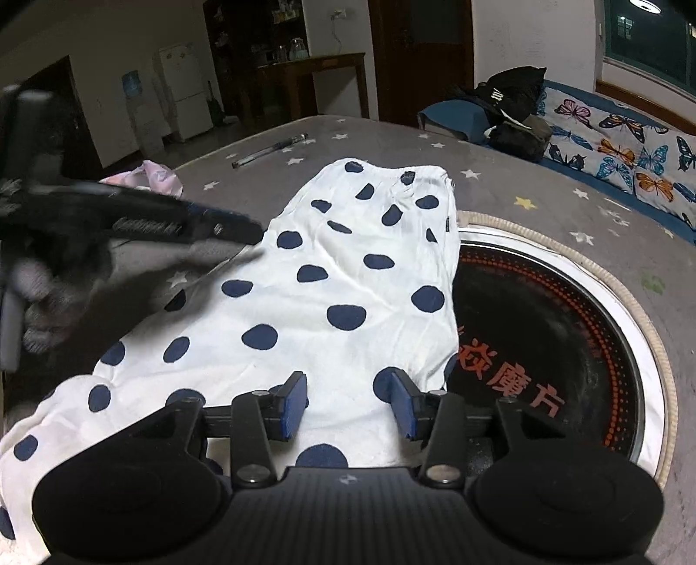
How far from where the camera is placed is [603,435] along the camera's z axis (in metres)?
0.14

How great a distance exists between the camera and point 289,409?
10.5 centimetres

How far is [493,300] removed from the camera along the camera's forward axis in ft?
0.73

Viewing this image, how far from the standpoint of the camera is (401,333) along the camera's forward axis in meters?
0.18

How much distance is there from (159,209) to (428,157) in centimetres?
37.6

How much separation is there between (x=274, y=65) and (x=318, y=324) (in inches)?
101.57

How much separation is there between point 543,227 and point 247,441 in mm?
323

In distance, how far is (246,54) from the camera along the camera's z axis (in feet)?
10.68

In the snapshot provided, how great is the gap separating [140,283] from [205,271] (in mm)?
82

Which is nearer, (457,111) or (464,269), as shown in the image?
(464,269)

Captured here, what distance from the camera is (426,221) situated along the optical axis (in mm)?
266

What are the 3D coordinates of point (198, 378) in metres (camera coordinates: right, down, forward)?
(-0.080, 0.042, 0.155)

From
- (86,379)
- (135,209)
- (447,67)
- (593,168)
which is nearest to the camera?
(135,209)

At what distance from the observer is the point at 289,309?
0.681 feet

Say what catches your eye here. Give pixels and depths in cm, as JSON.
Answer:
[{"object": "round black disc", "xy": [544, 330], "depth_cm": 19.6}, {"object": "pink-white bag", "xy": [148, 178], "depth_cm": 34.0}]

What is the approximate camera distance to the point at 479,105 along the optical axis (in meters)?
1.24

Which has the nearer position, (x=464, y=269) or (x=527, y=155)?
(x=464, y=269)

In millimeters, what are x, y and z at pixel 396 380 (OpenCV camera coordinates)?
(19, 32, 126)
